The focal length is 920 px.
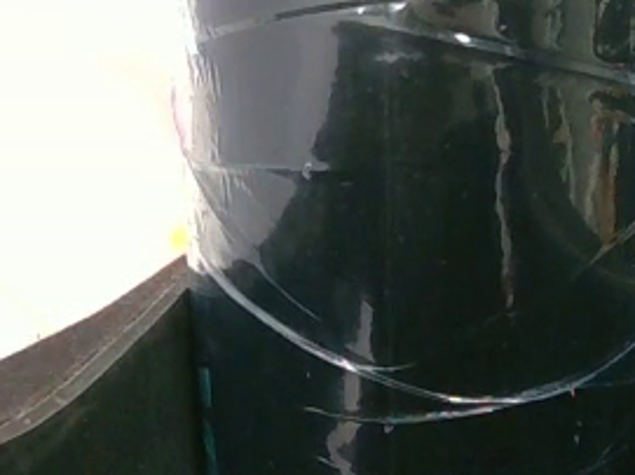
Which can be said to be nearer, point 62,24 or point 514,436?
point 514,436

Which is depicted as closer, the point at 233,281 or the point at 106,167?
the point at 233,281

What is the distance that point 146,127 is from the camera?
1.172 feet

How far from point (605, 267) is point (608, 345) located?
0.034 feet

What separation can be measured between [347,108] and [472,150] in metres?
0.013

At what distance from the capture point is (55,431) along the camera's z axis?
0.303ft

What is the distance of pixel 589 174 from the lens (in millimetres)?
94

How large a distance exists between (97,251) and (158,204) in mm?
27

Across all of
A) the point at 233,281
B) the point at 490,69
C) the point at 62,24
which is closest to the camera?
the point at 490,69

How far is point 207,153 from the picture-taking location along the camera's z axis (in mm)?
107

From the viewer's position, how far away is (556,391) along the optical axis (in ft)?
0.339

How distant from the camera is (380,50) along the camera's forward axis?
3.51 inches

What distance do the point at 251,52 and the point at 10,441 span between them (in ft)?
0.139

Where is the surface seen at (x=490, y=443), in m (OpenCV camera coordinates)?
(0.020, 0.023, 0.104)

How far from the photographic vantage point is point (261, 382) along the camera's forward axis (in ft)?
0.365

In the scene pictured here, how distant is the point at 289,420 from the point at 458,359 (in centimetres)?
2.2

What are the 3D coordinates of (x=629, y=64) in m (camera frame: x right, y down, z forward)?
(0.032, -0.018, 0.091)

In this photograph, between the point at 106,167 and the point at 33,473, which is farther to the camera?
the point at 106,167

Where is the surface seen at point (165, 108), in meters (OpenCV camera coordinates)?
(-0.056, -0.049, 0.359)

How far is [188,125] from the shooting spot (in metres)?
0.111

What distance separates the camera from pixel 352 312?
0.329ft

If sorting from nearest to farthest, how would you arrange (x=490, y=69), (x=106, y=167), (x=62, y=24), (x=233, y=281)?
1. (x=490, y=69)
2. (x=233, y=281)
3. (x=106, y=167)
4. (x=62, y=24)

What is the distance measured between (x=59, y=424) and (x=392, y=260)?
1.38 inches
